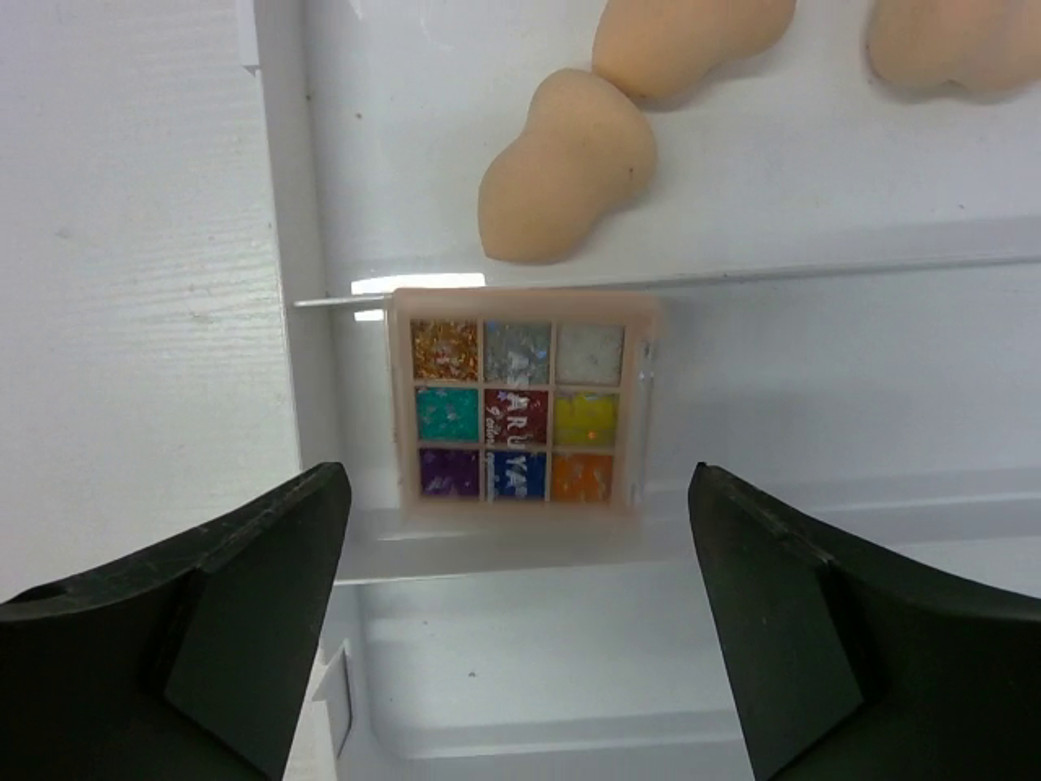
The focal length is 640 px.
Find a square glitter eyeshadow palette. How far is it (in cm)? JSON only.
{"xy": [522, 386], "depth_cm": 18.6}
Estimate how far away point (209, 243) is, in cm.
20.7
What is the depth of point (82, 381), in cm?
21.2
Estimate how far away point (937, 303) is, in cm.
20.1
